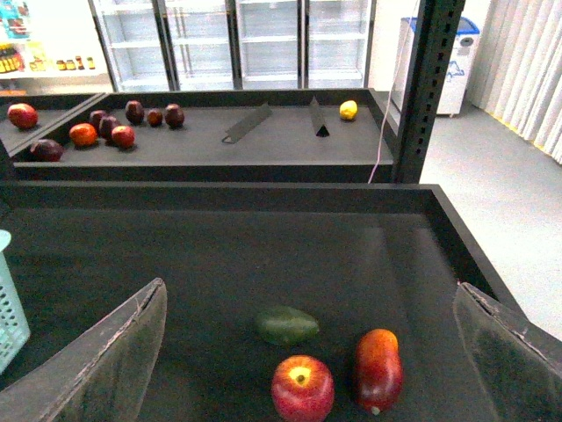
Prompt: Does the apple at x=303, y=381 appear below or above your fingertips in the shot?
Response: below

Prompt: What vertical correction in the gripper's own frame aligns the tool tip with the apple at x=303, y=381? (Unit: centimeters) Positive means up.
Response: -32.5

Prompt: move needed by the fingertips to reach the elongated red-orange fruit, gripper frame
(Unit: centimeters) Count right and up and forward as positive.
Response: (+11.8, -33.7, +21.5)

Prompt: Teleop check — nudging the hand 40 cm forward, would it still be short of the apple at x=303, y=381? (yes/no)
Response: no

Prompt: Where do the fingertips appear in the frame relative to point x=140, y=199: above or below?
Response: below

